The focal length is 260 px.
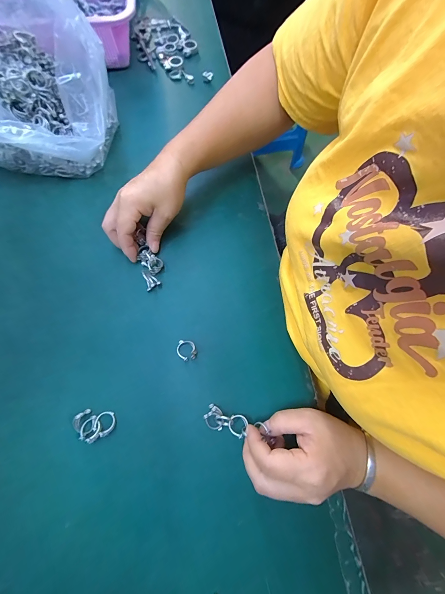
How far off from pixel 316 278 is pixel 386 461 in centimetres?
17.7

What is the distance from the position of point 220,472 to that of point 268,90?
16.47 inches

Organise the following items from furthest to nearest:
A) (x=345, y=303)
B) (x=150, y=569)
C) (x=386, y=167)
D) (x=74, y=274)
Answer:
1. (x=74, y=274)
2. (x=150, y=569)
3. (x=345, y=303)
4. (x=386, y=167)

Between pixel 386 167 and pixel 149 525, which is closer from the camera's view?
pixel 386 167

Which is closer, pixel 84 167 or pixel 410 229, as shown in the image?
pixel 410 229

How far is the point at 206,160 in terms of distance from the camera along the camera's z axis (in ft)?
1.04

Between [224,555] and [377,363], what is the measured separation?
23.9cm

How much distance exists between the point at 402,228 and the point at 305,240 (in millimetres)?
85

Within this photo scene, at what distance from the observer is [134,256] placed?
12.92 inches

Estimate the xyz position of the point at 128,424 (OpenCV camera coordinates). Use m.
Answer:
(-0.101, 0.138, 0.277)

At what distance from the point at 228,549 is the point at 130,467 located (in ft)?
0.40

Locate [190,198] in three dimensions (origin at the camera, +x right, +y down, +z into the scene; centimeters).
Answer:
(-4.7, -14.5, 37.7)

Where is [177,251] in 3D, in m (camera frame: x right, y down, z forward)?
(-0.060, -0.062, 0.344)

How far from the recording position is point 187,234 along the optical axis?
0.35 m

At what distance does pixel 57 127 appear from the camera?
0.35m

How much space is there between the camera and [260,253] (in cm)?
34.9

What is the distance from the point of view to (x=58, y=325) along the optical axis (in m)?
0.32

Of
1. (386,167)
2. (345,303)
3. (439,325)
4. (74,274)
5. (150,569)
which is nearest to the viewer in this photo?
(439,325)

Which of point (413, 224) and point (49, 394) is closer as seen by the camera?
point (413, 224)

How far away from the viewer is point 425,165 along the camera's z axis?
141 millimetres

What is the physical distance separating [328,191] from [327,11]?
0.14 m

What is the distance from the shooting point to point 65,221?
35.8 cm

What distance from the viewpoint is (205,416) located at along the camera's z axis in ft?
0.91
